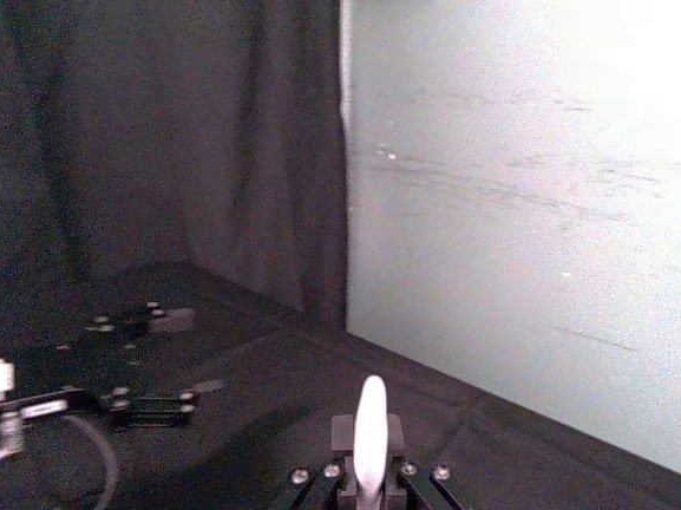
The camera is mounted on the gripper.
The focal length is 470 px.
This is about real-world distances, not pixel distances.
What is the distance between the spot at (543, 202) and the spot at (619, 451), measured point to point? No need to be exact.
15 inches.
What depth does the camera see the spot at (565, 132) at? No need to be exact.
26 inches.
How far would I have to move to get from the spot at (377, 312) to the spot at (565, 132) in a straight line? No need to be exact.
19 inches.
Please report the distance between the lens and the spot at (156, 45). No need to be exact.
27 inches.
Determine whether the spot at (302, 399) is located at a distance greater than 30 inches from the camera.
No.
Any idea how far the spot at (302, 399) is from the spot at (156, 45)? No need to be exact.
22 inches.
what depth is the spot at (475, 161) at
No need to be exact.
29 inches.
